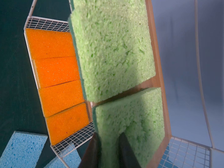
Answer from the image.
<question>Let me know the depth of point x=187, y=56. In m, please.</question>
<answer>0.308 m</answer>
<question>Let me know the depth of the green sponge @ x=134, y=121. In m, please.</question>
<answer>0.107 m</answer>
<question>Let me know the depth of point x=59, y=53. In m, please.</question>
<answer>0.282 m</answer>
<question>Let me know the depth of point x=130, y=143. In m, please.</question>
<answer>0.103 m</answer>
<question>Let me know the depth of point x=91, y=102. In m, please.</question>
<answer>0.087 m</answer>
